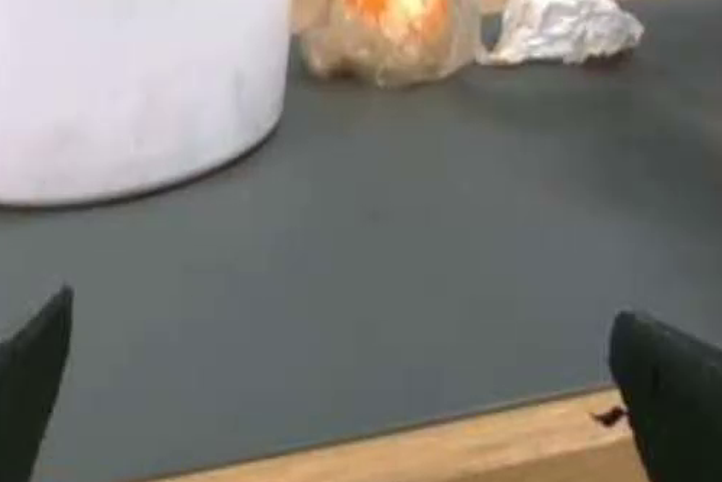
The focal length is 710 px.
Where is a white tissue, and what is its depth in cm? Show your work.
Position in the image: (572, 25)
Edges: (503, 21), (637, 18)
Span in the image = √((637 - 503)² + (21 - 18)²) = 134 px
Real span ≈ 7.7 cm
Distance from the camera = focal length × real span / span in the image = 710 × 7.7 / 134 = 40.8 cm
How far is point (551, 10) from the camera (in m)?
0.427
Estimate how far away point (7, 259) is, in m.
0.270
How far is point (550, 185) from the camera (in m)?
0.295
